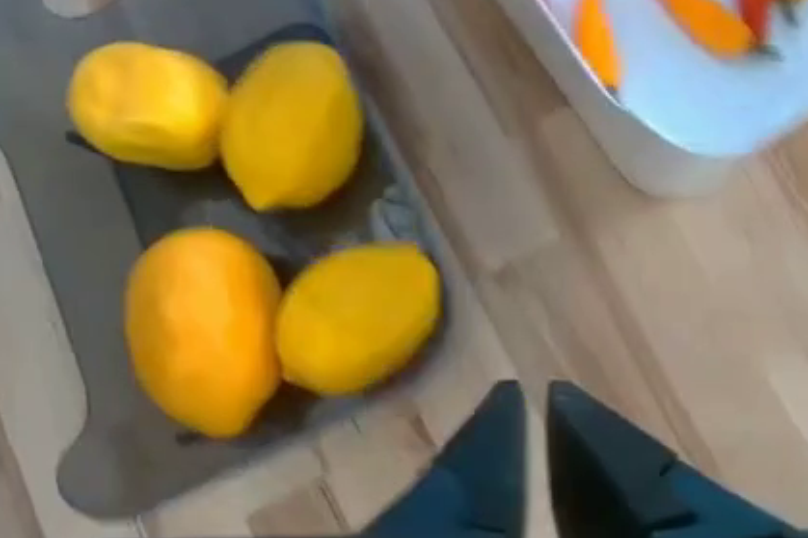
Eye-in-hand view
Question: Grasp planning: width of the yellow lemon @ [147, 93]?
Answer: 6.0 centimetres

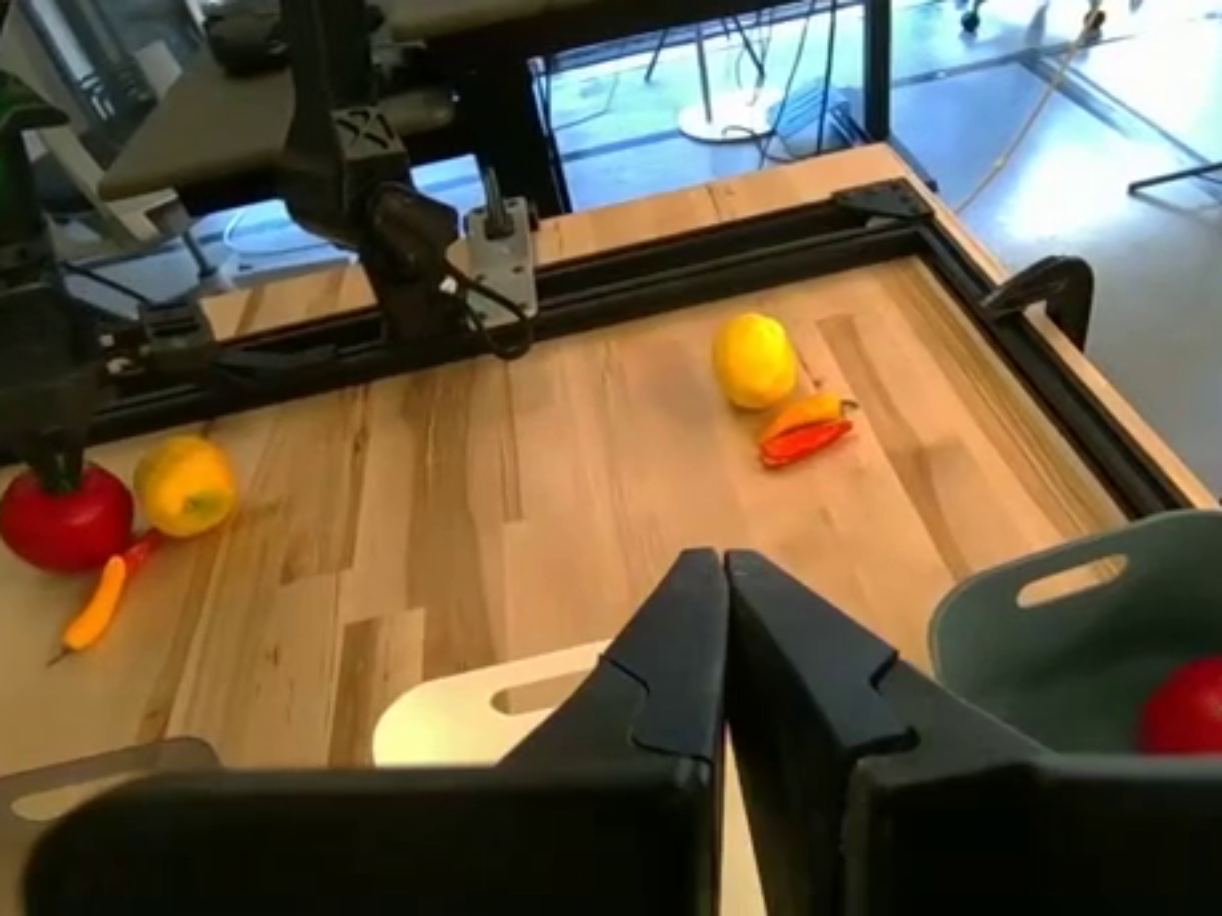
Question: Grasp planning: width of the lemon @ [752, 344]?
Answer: 4.8 centimetres

